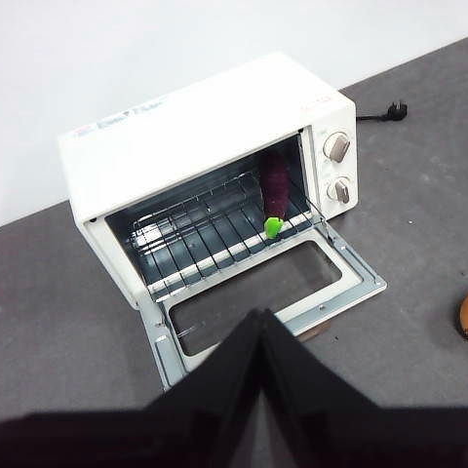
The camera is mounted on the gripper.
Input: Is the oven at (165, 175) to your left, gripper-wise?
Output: yes
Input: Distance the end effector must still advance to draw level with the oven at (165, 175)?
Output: approximately 39.7 centimeters
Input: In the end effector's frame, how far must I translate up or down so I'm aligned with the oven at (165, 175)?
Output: down by 4.3 centimeters
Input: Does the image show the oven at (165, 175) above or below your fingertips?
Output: above
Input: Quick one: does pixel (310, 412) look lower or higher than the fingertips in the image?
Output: lower
